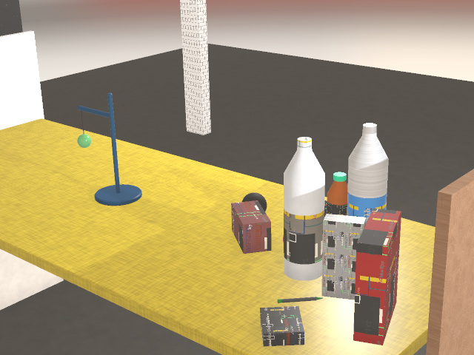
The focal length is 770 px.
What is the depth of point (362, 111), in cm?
542.2
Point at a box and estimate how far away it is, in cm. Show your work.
Position in the image: (281, 326)
Opposite edges: (261, 327), (302, 325)
Apparent span = √((302 - 261)² + (327 - 325)²) = 41 px
Real span ≈ 7.8 cm
Depth = focal length · real span / apparent span = 770 · 7.8 / 41 = 146.5 cm
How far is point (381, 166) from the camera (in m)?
1.68
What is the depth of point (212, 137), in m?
4.95
